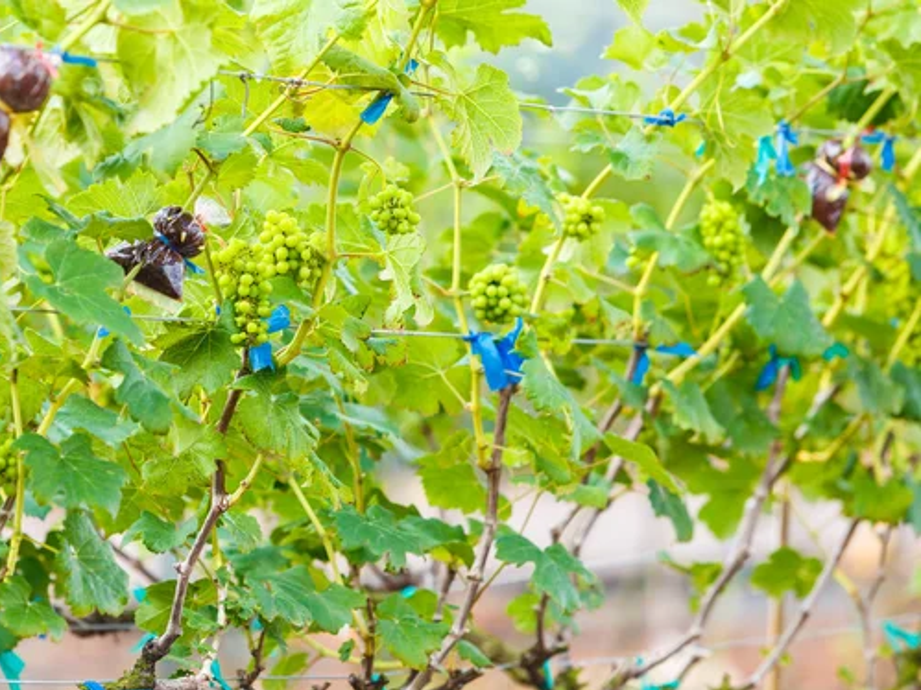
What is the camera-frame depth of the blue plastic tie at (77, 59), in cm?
475.3
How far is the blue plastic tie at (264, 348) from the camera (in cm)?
505.8
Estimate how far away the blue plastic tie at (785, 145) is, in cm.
584.1
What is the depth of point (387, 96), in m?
5.019
